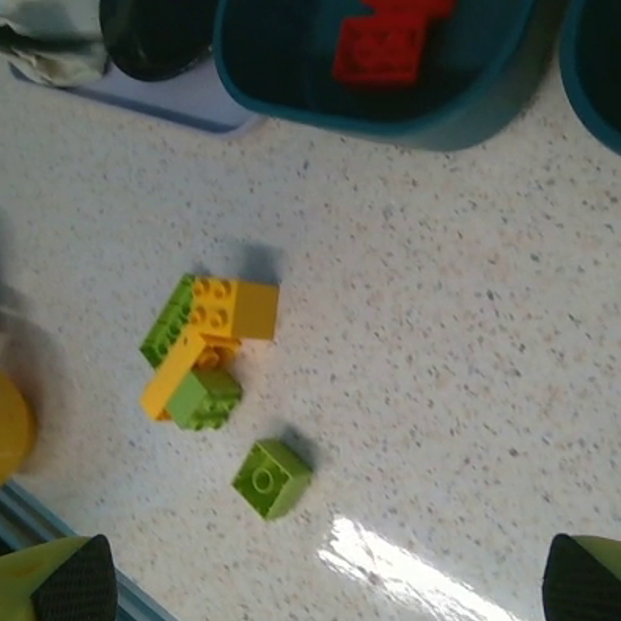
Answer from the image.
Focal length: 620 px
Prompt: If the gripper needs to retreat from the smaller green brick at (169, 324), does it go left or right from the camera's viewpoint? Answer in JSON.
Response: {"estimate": "right"}

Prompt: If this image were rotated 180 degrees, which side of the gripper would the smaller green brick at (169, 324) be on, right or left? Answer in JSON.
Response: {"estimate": "right"}

